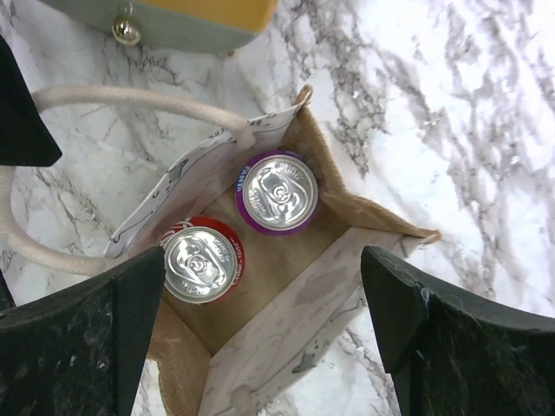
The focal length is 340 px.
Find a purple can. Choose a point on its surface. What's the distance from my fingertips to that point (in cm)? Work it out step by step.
Where the fingertips would meet: at (263, 251), depth ≈ 14.9 cm
Purple can: at (276, 188), depth ≈ 24.4 cm
Forward = object depth − fingertip depth = 24.4 − 14.9 = 9.5 cm
Right of the fingertips ≈ 0.5 cm
Down from the fingertips ≈ -3.3 cm
Total distance = √(forward² + right² + down²) = √(9.5² + 0.5² + (-3.3)²) = 10.1 cm
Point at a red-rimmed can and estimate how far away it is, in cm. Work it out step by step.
Pixel: (203, 249)
Edge pixels: (197, 216), (208, 302)
Span in pixels = √((208 − 197)² + (302 − 216)²) = 87 px
Actual span ≈ 6.1 cm
Depth = focal length × actual span / span in pixels = 340 × 6.1 / 87 = 23.8 cm
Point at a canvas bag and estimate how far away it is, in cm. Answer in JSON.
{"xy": [226, 354], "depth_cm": 31.7}
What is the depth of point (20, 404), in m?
0.065
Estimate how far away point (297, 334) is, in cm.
26.1
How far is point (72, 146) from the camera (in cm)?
33.3
